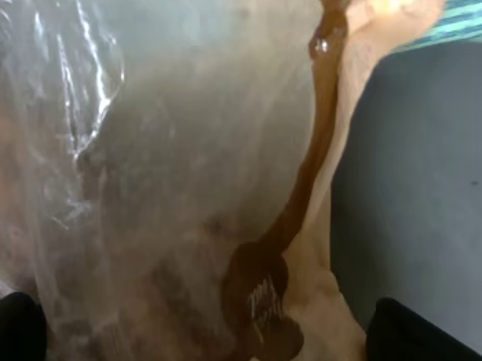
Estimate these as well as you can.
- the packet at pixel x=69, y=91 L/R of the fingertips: left
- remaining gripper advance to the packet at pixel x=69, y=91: 2.0 centimetres
